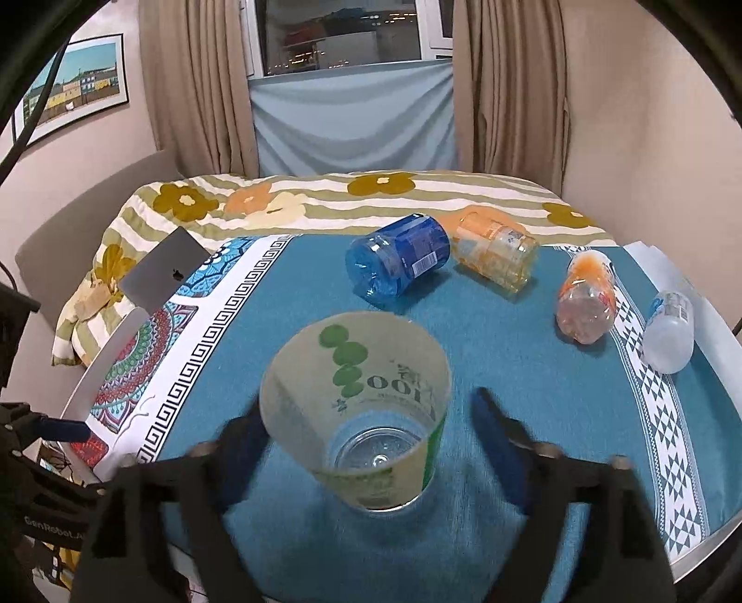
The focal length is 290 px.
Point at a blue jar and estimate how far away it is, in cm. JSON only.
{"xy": [385, 260], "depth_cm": 23.2}
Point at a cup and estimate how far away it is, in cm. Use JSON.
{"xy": [356, 392], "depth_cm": 13.1}
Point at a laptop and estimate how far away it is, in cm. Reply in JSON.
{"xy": [153, 281], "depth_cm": 52.4}
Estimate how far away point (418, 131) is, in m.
1.241
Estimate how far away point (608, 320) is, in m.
0.176
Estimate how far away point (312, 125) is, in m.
1.242
